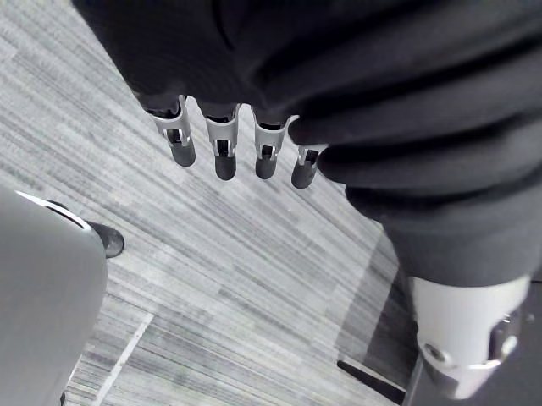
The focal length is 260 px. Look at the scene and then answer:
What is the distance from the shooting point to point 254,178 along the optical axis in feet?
2.302

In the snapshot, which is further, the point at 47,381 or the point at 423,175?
the point at 47,381

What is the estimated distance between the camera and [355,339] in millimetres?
825

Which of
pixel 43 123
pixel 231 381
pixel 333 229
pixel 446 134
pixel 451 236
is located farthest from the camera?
pixel 333 229

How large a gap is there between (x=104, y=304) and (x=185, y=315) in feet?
0.548

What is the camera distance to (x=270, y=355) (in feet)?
2.260

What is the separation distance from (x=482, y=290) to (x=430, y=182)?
58 mm

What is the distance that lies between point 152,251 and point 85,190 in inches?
7.17

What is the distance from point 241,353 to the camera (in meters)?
0.653

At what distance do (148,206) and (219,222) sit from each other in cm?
16.6

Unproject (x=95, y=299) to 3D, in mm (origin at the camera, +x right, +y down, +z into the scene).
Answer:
(-138, 68, 194)

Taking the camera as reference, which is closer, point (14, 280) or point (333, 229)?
point (14, 280)

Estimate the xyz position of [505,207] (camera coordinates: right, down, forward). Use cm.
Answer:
(6.5, -0.1, 7.2)

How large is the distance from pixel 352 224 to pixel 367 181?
795mm

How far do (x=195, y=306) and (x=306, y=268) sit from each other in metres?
0.326

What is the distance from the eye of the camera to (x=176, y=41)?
72 millimetres

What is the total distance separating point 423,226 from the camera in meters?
0.085

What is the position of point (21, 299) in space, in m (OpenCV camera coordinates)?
(-0.120, 0.042, 0.118)

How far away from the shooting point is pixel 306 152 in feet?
0.500

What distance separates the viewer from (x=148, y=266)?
0.572 m

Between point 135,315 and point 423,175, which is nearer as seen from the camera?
point 423,175

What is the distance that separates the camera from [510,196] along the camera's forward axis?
0.232ft

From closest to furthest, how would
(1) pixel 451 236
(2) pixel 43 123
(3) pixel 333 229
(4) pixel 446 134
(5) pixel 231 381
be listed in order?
(4) pixel 446 134, (1) pixel 451 236, (2) pixel 43 123, (5) pixel 231 381, (3) pixel 333 229
